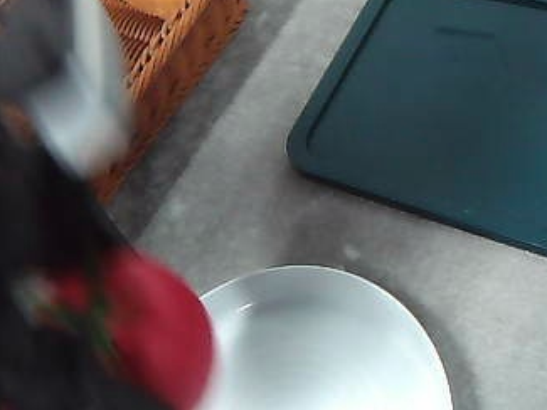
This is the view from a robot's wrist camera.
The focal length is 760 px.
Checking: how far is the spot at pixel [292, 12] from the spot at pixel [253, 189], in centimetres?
~14.1cm
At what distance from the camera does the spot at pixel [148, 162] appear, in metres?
~0.519m
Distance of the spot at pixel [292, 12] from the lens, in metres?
~0.537m
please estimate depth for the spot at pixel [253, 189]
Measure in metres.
~0.473m
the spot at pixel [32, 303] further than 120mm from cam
yes
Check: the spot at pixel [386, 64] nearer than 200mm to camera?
no
